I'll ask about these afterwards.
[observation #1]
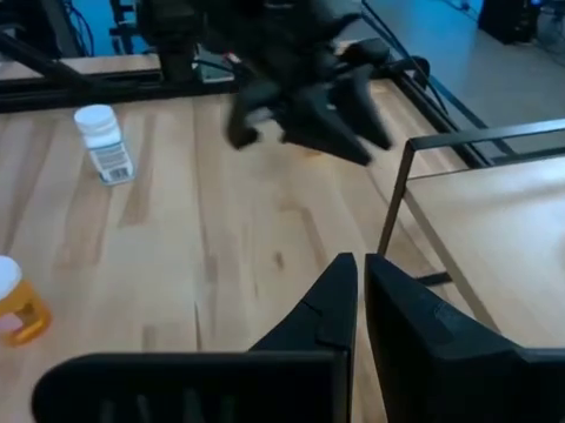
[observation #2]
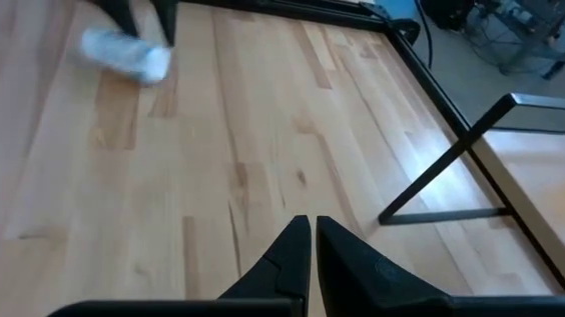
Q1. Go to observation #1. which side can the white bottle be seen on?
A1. left

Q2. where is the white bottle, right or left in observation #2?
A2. left

